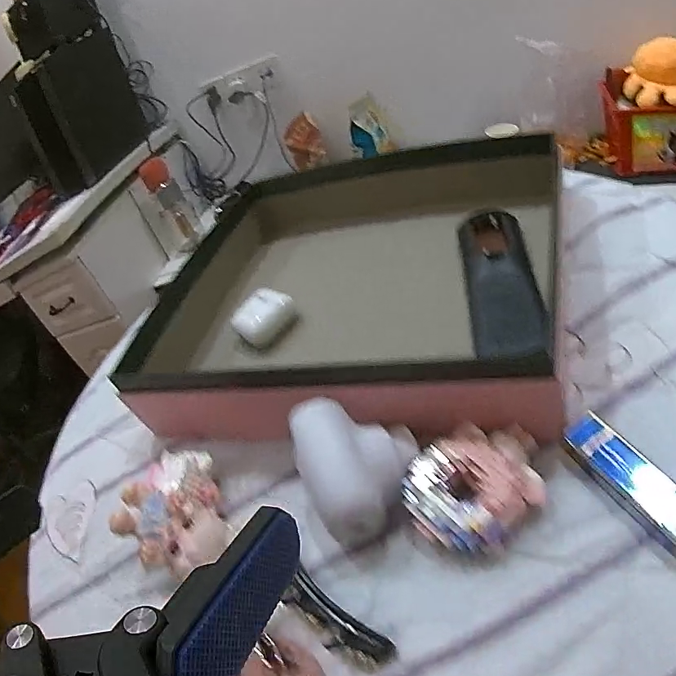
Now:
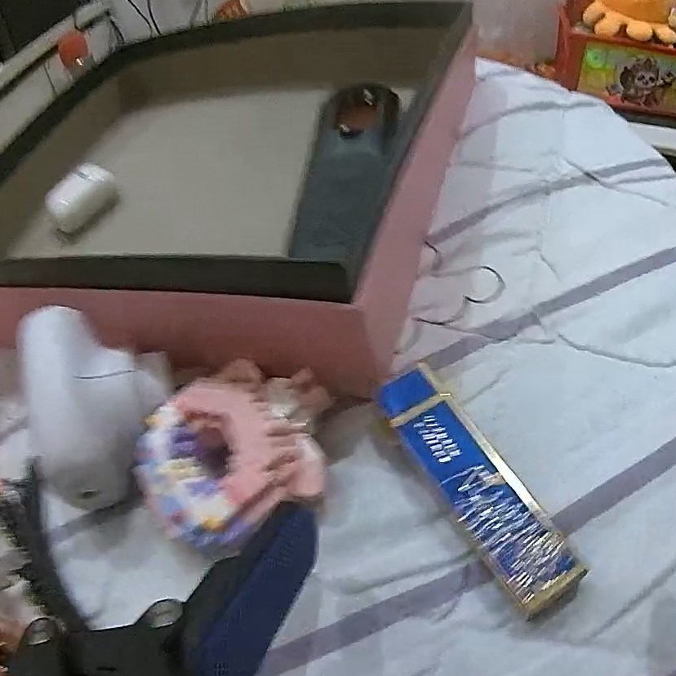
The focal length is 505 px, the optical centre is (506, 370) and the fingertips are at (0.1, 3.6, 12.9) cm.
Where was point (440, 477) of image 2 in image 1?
[619, 480]
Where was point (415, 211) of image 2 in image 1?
[563, 310]
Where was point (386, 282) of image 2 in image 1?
[561, 363]
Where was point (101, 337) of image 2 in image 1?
[356, 419]
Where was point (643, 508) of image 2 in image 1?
out of view
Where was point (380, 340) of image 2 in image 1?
[564, 400]
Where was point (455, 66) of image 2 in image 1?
[559, 193]
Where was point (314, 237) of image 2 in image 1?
[494, 340]
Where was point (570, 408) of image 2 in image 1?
out of view
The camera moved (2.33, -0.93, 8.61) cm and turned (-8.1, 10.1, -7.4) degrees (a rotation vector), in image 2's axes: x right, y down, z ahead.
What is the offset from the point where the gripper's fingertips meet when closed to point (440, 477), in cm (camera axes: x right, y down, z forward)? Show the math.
Match in image 1: (619, 480)
Lens distortion: too large to triangulate
Depth by eye ≈ 13.2 cm
Right of the camera = (x - centre x) · depth / focal length = (440 - 506) · 13.2 / 505 = -1.7 cm
Down from the camera = (y - centre y) · depth / focal length = (477 - 370) · 13.2 / 505 = 2.8 cm
Offset = (right, down, depth) - fingertips = (-1.7, 2.8, 13.2) - (0.1, 3.6, 12.9) = (-1.8, -0.8, 0.3) cm
Would the fingertips close on that exact spot? yes
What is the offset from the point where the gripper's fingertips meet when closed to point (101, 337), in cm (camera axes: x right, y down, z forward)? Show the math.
Match in image 1: (356, 419)
Lens distortion: too large to triangulate
Depth by eye ≈ 14.0 cm
Right of the camera ≈ -14.8 cm
Down from the camera ≈ -1.2 cm
Offset = (right, down, depth) - fingertips = (-14.8, -1.2, 14.0) - (0.1, 3.6, 12.9) = (-14.9, -4.8, 1.1) cm
Would the fingertips close on that exact spot? no
